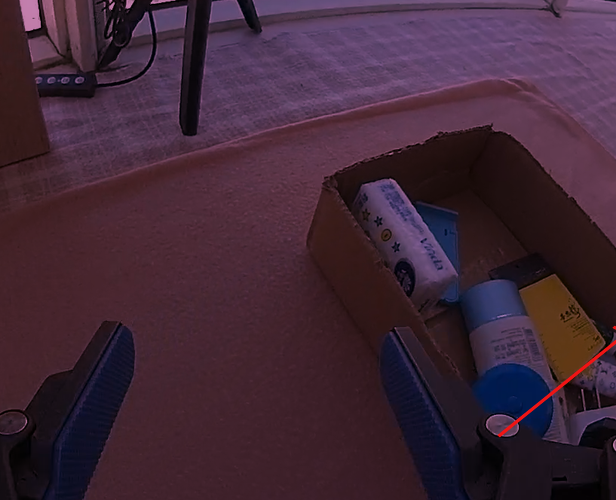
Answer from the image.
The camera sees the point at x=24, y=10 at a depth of 351mm.
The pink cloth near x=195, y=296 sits 272mm from the camera.
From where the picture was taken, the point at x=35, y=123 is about 295mm away.
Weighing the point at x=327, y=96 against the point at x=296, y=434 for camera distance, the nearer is the point at x=296, y=434.
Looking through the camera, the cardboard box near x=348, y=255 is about 257mm away.
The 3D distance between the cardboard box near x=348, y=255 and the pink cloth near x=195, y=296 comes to 94mm.
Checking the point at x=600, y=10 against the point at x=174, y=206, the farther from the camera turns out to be the point at x=600, y=10.
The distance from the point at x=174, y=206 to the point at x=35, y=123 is 129mm.
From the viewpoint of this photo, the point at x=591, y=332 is 275mm away.
